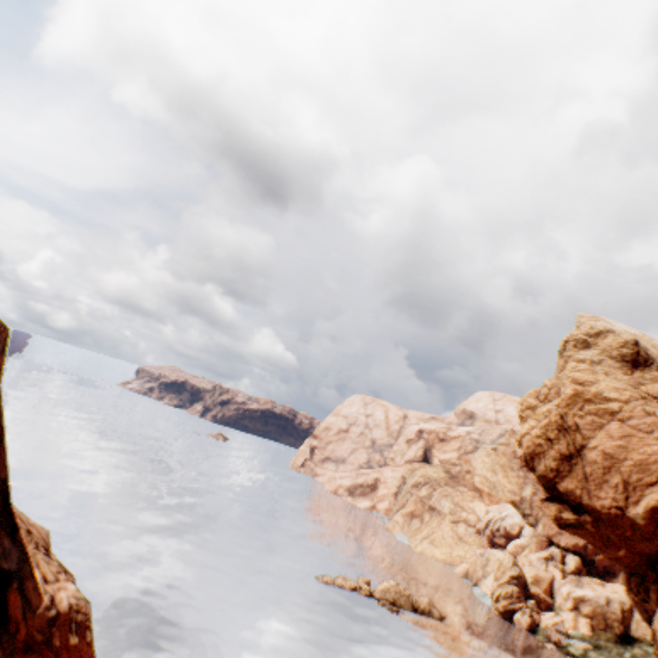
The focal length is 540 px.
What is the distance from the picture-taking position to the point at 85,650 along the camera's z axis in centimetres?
1330

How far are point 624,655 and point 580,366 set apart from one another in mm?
41036

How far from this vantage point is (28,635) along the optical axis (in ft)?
38.8

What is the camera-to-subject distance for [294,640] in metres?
52.5

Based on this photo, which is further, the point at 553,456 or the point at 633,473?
the point at 553,456

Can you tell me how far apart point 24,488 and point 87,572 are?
77.9 feet

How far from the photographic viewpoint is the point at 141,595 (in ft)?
166

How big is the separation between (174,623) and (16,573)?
4848 cm

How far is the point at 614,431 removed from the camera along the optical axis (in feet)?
182

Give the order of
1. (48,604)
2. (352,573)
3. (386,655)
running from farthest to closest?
1. (352,573)
2. (386,655)
3. (48,604)

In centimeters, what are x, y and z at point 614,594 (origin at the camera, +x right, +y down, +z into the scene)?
(4063, 3839, 8273)

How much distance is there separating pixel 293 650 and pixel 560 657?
4269 centimetres

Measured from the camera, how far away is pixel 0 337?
28.5 feet

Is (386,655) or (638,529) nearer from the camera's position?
(638,529)

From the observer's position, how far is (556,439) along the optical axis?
59796 millimetres

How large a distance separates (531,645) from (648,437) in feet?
125

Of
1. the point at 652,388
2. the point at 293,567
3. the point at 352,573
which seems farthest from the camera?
the point at 352,573

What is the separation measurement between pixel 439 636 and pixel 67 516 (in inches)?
1859

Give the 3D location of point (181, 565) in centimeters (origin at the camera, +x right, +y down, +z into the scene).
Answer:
(-1726, 2713, 6104)

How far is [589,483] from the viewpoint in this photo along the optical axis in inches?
2196

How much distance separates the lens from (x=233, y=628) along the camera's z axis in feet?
166

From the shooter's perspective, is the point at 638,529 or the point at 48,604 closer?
the point at 48,604

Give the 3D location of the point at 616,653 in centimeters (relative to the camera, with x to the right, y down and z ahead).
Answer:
(3739, 4299, 7572)
